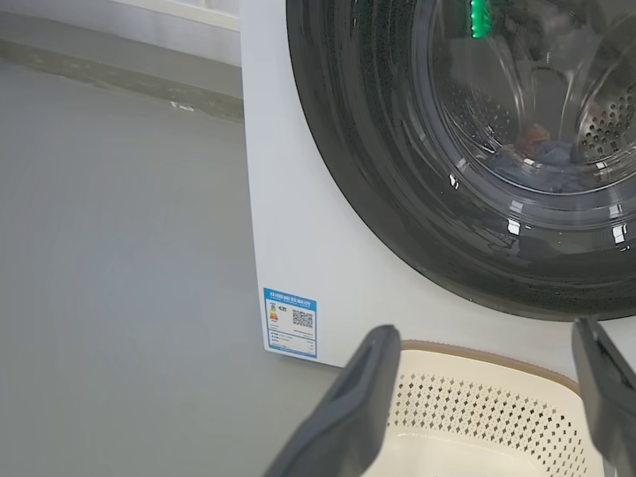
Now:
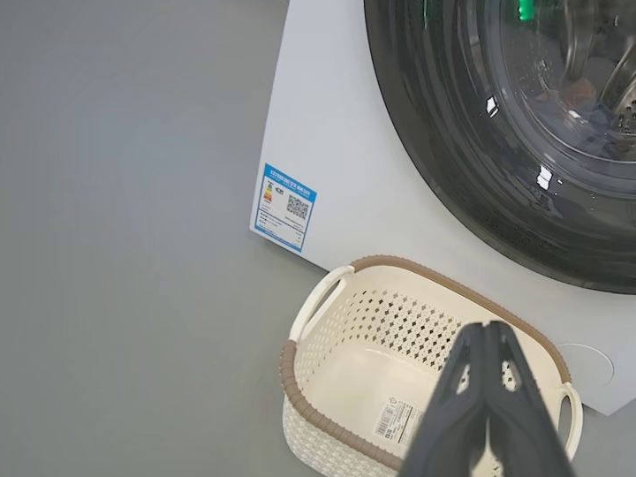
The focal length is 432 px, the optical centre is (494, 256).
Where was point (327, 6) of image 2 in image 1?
[278, 134]
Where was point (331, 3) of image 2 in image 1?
[281, 131]
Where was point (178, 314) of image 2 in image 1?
[213, 452]
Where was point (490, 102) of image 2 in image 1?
[452, 178]
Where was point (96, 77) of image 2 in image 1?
[95, 244]
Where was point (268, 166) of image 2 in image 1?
[266, 289]
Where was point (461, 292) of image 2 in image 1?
[477, 357]
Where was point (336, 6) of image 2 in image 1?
[285, 132]
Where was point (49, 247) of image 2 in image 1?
[80, 420]
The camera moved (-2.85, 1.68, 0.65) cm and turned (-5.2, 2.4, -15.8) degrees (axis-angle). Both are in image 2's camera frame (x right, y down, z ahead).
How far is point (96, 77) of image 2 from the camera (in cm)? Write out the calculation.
Same point in image 1: (95, 244)
Lens distortion: too large to triangulate
Depth by eye: about 61.2 cm
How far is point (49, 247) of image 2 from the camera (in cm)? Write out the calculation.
Same point in image 1: (80, 420)
Lens distortion: too large to triangulate
Depth by eye: about 43.3 cm
